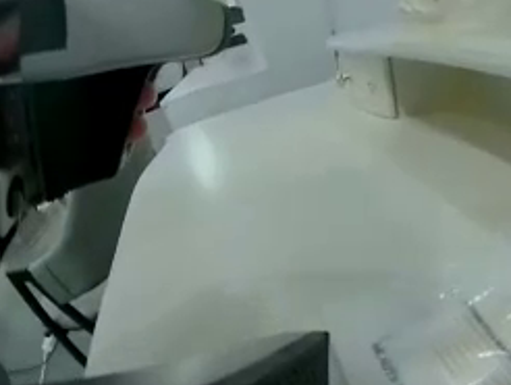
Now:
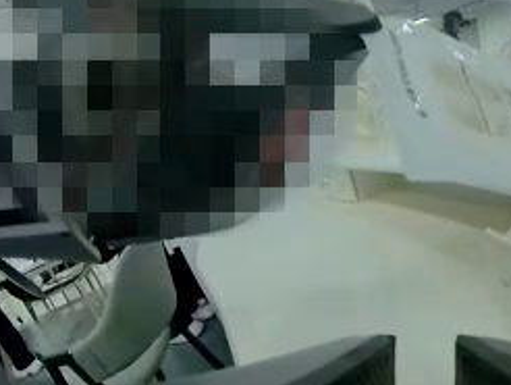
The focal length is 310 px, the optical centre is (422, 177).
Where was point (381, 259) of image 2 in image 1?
[425, 288]
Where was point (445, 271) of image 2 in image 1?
out of view
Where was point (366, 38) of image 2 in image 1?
moved
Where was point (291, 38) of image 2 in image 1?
moved
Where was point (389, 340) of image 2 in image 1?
on the gripper
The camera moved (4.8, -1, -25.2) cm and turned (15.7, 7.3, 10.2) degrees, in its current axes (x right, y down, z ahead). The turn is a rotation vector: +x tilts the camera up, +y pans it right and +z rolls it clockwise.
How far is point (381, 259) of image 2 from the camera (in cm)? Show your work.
In image 1: (425, 288)
Lens distortion: small
With the camera's turn undone = (425, 288) rotated by (-15.7, -7.3, -10.2) degrees = (414, 398)
Disparity in y = 398 - 259 = 139 px
Pixels from centre = 398 - 177 = 221 px
Depth = (focal length × move down - pixels from centre × move ahead) / disparity = (310 × (-1) - 221 × (-25.2)) / 139 = (-310 - (-5569.2)) / 139 = 5259.2 / 139 = 37.8 cm
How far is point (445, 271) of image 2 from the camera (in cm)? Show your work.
In image 1: out of view, so can't triangulate
Estimated depth ≈ 32.7 cm
